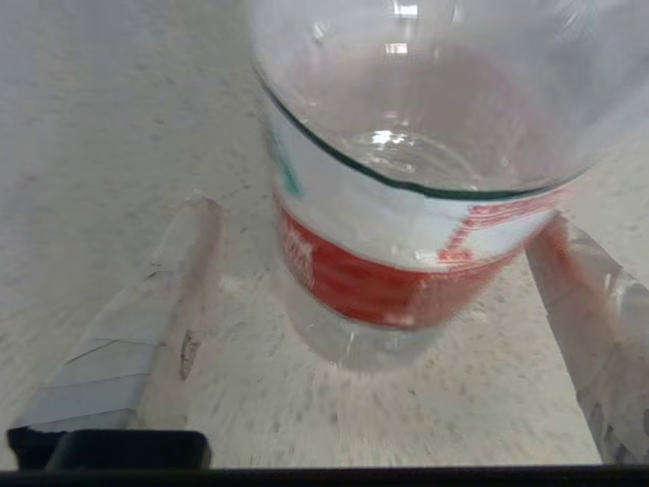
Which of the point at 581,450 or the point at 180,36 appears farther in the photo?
the point at 180,36

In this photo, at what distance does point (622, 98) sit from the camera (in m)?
0.228

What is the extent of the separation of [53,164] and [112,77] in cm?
5.6

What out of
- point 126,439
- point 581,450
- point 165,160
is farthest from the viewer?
point 165,160

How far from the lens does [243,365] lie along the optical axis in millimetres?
165

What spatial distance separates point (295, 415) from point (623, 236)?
0.166m

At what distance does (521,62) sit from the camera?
0.218 meters

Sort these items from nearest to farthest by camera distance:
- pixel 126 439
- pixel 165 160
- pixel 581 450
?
pixel 126 439 → pixel 581 450 → pixel 165 160

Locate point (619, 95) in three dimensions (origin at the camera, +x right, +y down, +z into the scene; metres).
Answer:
(0.160, -0.081, 0.228)

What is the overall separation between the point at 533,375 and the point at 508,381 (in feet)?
0.036

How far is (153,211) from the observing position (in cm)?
19.3

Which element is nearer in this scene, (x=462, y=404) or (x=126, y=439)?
(x=126, y=439)

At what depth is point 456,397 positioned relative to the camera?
162mm

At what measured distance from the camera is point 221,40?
24.0 centimetres

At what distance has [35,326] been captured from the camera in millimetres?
168

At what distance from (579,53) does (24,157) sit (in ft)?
0.952

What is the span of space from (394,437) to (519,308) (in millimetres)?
74

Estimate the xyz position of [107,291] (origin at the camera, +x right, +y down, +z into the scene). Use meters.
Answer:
(-0.086, 0.019, 0.175)

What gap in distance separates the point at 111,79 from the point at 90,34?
37 millimetres

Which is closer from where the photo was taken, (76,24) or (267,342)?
(267,342)

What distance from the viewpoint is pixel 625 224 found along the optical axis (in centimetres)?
19.6

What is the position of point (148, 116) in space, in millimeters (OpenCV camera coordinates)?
(-86, -62, 215)

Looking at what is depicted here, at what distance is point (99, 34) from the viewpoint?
0.777 feet
